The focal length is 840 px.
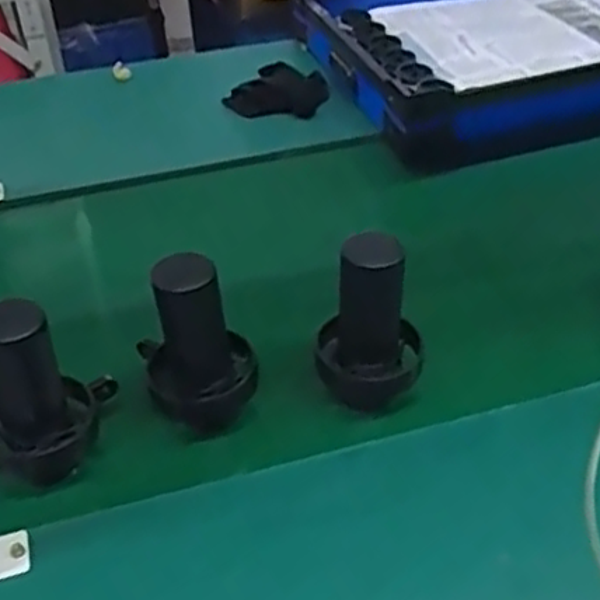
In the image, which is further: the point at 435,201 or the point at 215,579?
the point at 435,201

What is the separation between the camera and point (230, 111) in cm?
127.0

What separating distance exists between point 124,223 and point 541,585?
2.477ft

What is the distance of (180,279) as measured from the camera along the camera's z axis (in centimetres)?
70.1

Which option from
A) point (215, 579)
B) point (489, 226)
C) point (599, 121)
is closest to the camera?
point (215, 579)

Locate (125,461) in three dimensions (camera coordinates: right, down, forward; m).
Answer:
(-0.163, 0.151, 0.777)

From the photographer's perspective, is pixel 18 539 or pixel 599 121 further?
pixel 599 121

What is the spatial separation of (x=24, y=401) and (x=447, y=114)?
68.9cm

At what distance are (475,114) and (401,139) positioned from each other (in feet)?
0.362

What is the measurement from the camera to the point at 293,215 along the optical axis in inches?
46.33

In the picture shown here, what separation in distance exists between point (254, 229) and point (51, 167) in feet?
1.148

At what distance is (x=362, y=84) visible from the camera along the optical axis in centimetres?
120.8

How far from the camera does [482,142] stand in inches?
45.43

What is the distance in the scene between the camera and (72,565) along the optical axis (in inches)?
25.84

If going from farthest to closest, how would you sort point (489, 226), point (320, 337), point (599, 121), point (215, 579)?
1. point (599, 121)
2. point (489, 226)
3. point (320, 337)
4. point (215, 579)

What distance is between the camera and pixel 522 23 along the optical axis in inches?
56.42

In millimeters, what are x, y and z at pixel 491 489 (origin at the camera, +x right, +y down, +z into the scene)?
(159, 158, 693)

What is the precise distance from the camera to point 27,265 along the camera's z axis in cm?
168.0

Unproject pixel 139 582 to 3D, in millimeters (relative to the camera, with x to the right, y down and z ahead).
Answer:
(-125, 220, 649)

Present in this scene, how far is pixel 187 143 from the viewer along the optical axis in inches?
49.86

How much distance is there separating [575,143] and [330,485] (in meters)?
0.697

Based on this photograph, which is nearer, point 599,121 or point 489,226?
point 489,226

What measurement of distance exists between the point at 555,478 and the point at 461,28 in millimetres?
935
